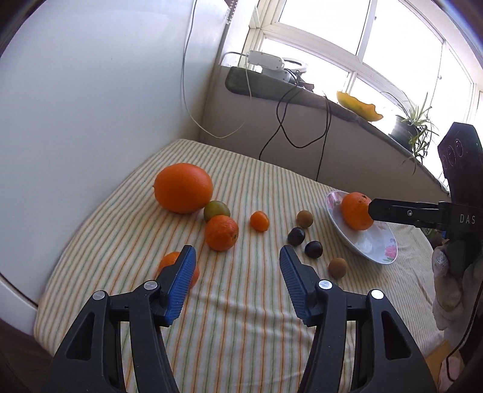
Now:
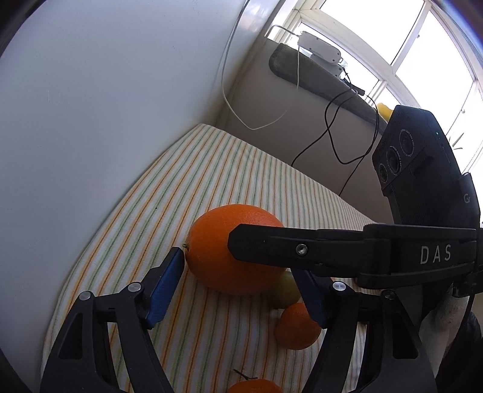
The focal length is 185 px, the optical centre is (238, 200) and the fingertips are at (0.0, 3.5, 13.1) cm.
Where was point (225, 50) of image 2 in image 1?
[182, 84]
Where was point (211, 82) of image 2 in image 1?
[177, 110]
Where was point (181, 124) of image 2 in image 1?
[162, 141]
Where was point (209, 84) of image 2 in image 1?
[176, 111]
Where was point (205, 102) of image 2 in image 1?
[176, 123]
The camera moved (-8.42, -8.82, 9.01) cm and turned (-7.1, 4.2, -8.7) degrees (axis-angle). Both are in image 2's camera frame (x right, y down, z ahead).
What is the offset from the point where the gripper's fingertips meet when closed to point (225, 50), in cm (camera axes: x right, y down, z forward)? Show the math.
In image 1: (182, 84)
Lens distortion: too large to triangulate
Estimated depth ≈ 19.2 cm
Right of the camera ≈ -1.7 cm
Down from the camera ≈ -20.5 cm
Offset = (right, down, depth) − fingertips = (-1.7, -20.5, 19.2) − (0.0, 3.5, 13.1) = (-1.7, -24.0, 6.1) cm
Between the fingers? no
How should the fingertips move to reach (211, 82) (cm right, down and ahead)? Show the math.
In image 1: (177, 110)
Lens distortion: too large to triangulate
Estimated depth ≈ 22.7 cm
Right of the camera ≈ -3.9 cm
Down from the camera ≈ -17.0 cm
Offset = (right, down, depth) − fingertips = (-3.9, -17.0, 22.7) − (0.0, 3.5, 13.1) = (-3.9, -20.5, 9.6) cm
Between the fingers? no
